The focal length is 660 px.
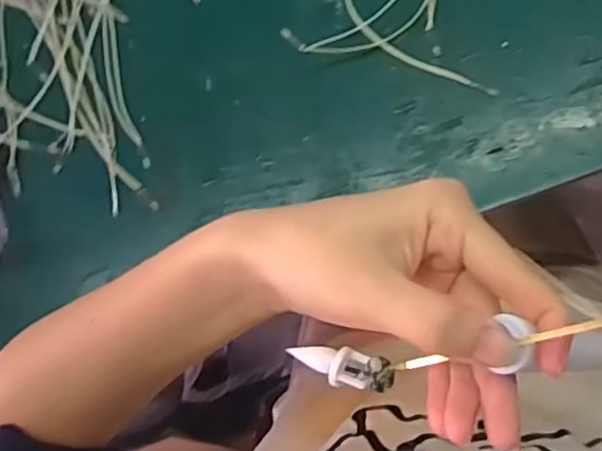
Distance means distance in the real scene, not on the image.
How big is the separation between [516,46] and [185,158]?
213 millimetres

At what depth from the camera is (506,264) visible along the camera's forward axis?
21.7cm

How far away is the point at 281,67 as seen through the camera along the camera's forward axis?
0.42 m

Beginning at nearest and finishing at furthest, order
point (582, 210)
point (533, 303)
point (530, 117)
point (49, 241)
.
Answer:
point (533, 303) → point (530, 117) → point (49, 241) → point (582, 210)

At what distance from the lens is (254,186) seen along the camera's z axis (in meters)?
0.42

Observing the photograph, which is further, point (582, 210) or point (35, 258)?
point (582, 210)

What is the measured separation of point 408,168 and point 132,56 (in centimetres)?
19.2

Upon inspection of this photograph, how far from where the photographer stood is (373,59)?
39.7 cm

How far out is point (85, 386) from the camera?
13.01 inches

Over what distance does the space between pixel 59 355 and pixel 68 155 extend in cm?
16.3

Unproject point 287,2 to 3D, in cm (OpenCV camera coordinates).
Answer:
(-0.5, -14.0, 42.1)

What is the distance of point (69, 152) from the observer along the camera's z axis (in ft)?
1.48

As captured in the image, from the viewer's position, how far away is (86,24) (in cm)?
45.5

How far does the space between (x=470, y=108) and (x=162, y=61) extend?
19.6cm

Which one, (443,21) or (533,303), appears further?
(443,21)

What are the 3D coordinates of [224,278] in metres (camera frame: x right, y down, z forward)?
(-0.029, 0.022, 0.281)

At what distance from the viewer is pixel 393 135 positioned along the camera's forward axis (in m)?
0.39

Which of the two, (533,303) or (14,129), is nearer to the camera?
(533,303)

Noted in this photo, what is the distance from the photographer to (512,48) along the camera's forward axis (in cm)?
37.3

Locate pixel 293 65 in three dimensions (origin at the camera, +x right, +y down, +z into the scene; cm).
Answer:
(-0.2, -9.9, 41.3)

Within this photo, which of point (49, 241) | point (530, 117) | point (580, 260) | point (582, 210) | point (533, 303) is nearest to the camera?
point (533, 303)

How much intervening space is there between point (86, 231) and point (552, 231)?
0.42 m

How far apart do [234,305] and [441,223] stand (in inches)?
4.06
